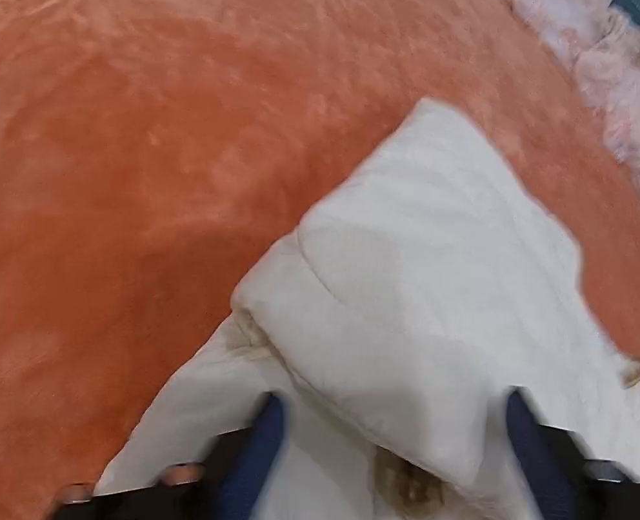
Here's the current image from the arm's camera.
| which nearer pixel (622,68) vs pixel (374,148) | pixel (374,148) |
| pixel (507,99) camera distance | 41 centimeters |
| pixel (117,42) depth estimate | 15 centimeters |
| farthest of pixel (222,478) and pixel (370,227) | pixel (370,227) |
